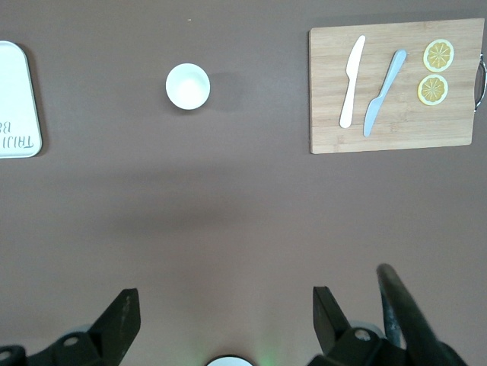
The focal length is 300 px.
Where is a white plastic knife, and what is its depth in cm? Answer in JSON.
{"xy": [354, 59], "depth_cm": 56.1}
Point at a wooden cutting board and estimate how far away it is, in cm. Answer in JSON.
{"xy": [406, 123], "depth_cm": 59.1}
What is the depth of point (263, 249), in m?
0.65
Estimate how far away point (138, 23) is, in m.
0.56
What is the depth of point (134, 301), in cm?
14.3
